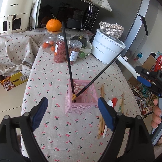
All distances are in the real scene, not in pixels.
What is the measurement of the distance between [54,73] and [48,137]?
0.856 feet

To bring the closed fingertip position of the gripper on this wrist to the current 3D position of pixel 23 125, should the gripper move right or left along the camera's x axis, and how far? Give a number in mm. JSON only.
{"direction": "left", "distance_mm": 37}

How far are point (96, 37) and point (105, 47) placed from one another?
0.301 feet

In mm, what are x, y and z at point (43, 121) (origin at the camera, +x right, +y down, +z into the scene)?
(-114, 130, 195)

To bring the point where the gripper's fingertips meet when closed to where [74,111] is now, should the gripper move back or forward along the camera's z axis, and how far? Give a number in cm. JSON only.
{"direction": "forward", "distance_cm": 9.8}

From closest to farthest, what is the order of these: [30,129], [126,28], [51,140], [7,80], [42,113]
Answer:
[30,129] < [42,113] < [51,140] < [7,80] < [126,28]

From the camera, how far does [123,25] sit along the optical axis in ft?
1.524

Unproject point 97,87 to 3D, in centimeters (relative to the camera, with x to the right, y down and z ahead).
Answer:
(8.1, 3.0, 36.5)

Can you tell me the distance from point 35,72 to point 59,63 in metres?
0.131

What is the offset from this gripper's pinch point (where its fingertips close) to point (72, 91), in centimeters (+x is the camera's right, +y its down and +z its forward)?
(-1.0, 0.3, 10.1)

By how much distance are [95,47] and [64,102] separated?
1.304 feet

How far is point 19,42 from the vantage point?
305mm

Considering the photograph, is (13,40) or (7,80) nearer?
(13,40)

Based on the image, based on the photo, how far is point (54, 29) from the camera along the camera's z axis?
12.05 inches

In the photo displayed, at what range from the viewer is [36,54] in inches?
18.54

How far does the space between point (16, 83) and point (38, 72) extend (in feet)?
1.286

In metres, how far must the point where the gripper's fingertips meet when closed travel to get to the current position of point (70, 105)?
0.043

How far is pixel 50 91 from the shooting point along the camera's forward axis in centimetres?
27.0

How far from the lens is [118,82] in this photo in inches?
17.67

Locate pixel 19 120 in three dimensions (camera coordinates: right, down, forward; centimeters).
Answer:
(-6.6, 4.5, 5.5)

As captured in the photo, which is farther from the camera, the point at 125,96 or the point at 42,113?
the point at 125,96

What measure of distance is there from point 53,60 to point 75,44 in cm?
14.6

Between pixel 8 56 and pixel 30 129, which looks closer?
pixel 30 129

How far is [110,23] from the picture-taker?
545mm

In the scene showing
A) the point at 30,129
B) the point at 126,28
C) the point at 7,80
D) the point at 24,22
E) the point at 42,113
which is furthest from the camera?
the point at 126,28

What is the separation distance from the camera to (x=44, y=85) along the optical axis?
10.64 inches

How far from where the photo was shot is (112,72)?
491 mm
